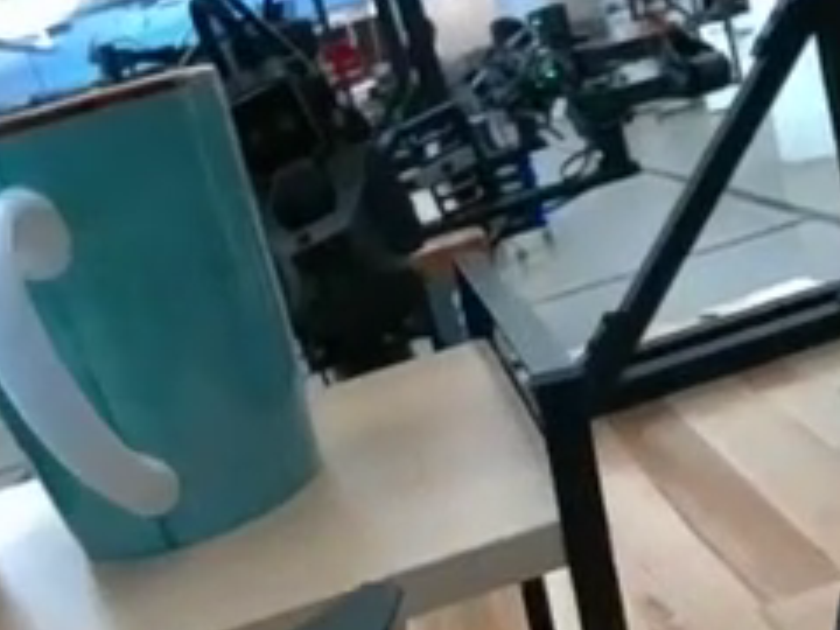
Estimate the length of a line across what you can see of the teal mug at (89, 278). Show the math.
Real size ≈ 11.7 cm
Edges: (40, 107), (167, 551)
Size in the image = sqrt((167 - 40)^2 + (551 - 107)^2) = 462 px
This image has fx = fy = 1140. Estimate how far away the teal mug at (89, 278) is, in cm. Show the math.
Distance = focal length * real size / size in the image = 1140 * 11.7 / 462 = 28.9 cm
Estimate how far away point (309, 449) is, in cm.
33.5
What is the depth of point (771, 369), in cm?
76.8
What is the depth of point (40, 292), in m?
0.274
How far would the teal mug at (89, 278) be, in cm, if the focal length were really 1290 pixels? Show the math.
Distance = focal length * real size / size in the image = 1290 * 11.7 / 462 = 32.7 cm
